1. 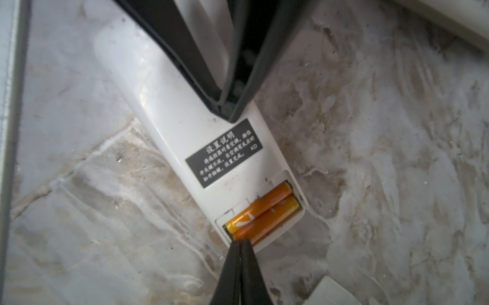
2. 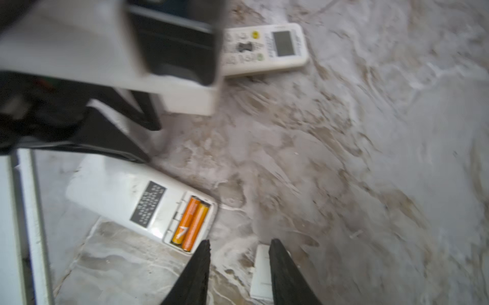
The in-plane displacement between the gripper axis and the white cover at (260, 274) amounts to two centimetres right and ten centimetres down.
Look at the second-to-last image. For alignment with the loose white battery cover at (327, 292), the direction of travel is right.
